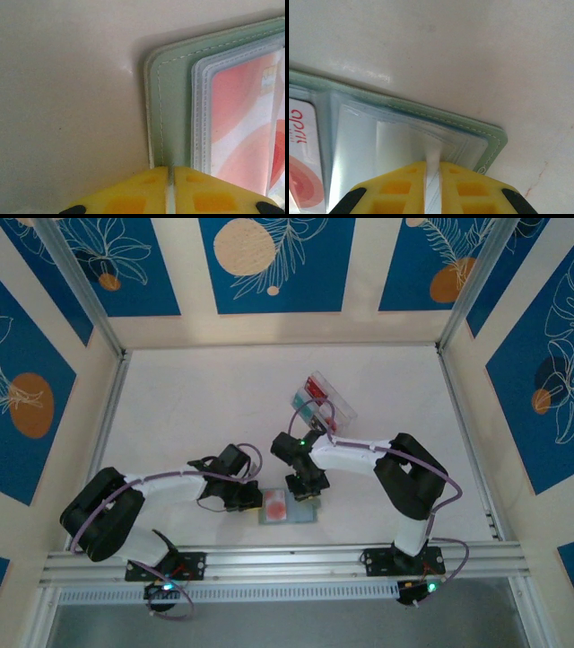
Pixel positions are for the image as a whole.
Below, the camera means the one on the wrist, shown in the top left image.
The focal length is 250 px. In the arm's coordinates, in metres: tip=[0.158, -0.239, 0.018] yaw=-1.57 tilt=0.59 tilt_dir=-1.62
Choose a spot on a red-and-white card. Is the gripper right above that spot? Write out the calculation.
Red-and-white card: at (248, 118)
Going straight down, the gripper lands at: (164, 171)
Gap right in the picture ~ 0.030 m
Gap up in the picture ~ 0.019 m
Picture right, in the arm's axes = (cos(yaw), sin(yaw)) = (cos(-1.57), sin(-1.57)) = (0.001, -1.000)
Picture up, in the arm's axes = (-sin(yaw), cos(yaw)) = (1.000, 0.001)
Move = gap right * picture right + gap up * picture up = 0.030 * (0.001, -1.000) + 0.019 * (1.000, 0.001) = (0.019, -0.030) m
Goal = tip + move = (0.158, -0.239) + (0.019, -0.030) = (0.177, -0.269) m
Length of the move = sqrt(0.019**2 + (-0.030)**2) = 0.036 m
Lined up (within 0.02 m)? 0.036 >= 0.02, so no
